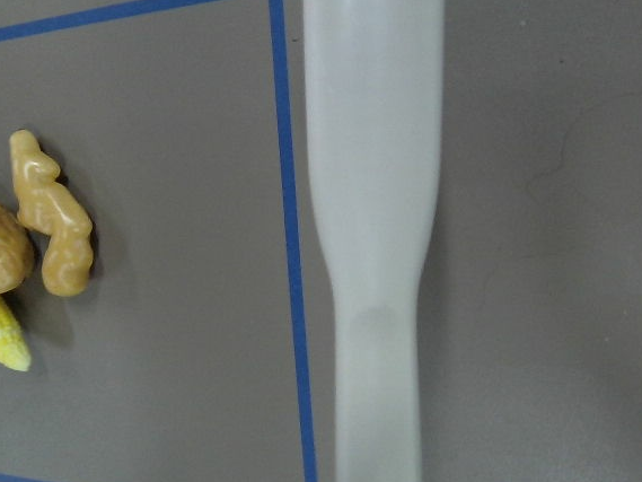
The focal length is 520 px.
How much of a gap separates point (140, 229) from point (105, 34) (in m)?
0.146

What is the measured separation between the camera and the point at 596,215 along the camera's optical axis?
0.986 feet

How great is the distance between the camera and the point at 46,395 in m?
0.469

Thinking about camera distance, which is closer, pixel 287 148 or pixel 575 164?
pixel 575 164

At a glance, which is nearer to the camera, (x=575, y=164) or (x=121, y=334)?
(x=575, y=164)

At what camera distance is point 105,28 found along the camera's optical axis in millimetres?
388

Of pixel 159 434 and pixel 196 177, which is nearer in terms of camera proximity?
pixel 196 177

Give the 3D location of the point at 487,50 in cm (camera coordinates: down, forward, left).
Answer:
(-11.2, 30.5, -9.8)

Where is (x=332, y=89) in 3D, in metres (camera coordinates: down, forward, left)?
(-0.035, 0.120, -0.003)

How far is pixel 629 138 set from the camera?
0.946ft

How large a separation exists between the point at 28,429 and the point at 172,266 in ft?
0.757

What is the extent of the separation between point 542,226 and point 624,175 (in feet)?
0.171

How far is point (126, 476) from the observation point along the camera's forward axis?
45.3 cm

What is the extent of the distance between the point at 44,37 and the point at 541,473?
47.7 centimetres

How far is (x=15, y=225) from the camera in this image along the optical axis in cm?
42.9

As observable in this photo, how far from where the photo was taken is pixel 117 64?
389 mm

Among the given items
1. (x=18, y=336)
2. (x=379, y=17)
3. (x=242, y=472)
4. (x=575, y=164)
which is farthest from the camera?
(x=18, y=336)

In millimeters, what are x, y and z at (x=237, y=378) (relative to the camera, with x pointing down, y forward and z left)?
(105, 401, 64)

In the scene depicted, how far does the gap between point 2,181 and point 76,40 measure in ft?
0.458

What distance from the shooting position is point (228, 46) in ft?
1.177

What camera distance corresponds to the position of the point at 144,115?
1.277 ft

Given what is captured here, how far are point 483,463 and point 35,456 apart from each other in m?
0.400

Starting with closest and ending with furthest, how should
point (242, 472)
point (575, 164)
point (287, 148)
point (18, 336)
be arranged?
point (575, 164), point (287, 148), point (242, 472), point (18, 336)
